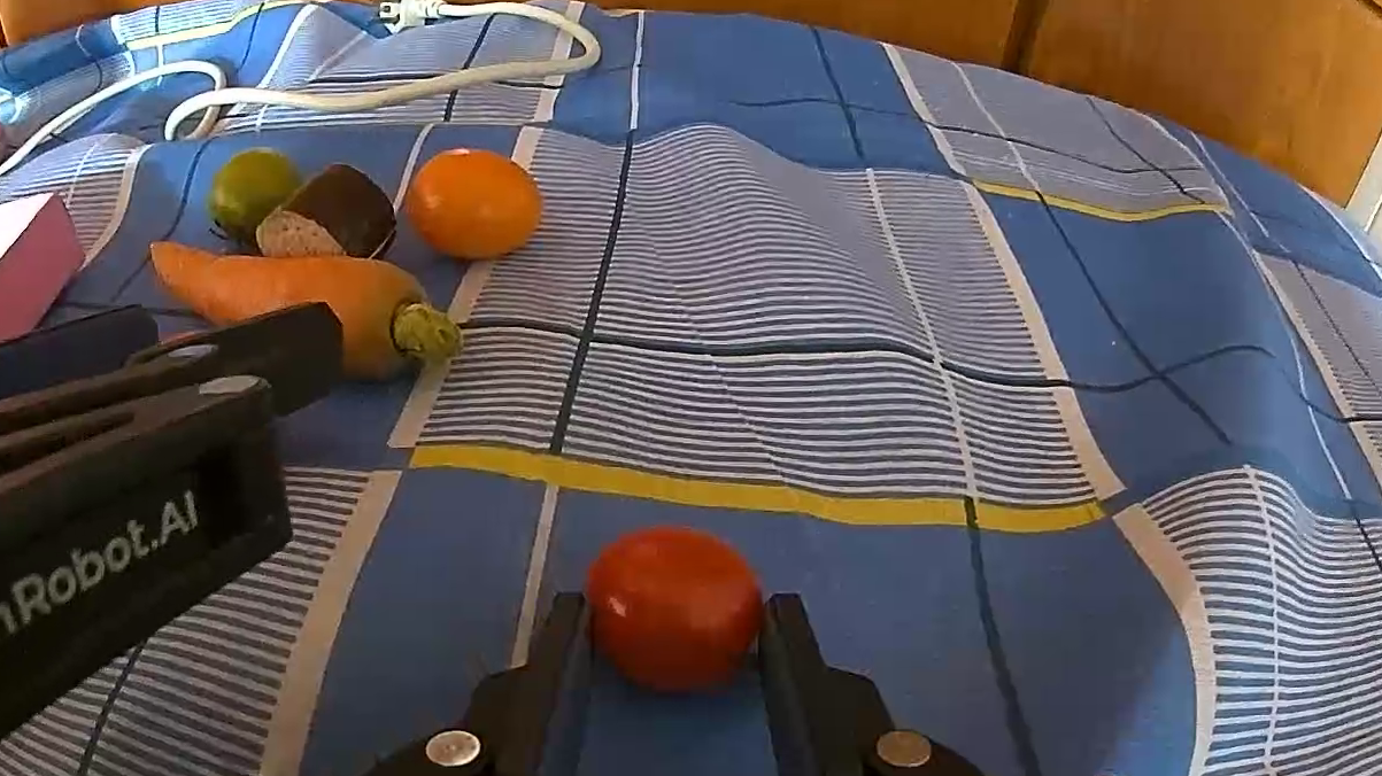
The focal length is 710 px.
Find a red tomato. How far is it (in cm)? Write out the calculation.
Pixel: (674, 596)
Opposite edges: (592, 608), (762, 608)
Apparent span = 762 - 592 = 170 px
True span ≈ 2.9 cm
Depth = focal length · true span / apparent span = 710 · 2.9 / 170 = 12.1 cm
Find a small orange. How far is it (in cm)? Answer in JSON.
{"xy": [470, 202], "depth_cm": 19.0}
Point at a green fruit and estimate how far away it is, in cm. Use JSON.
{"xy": [253, 181], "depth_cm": 19.3}
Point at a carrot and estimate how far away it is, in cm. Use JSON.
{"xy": [393, 326], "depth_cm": 15.8}
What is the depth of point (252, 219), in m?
0.194
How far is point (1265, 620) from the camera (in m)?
0.112
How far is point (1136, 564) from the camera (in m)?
0.128
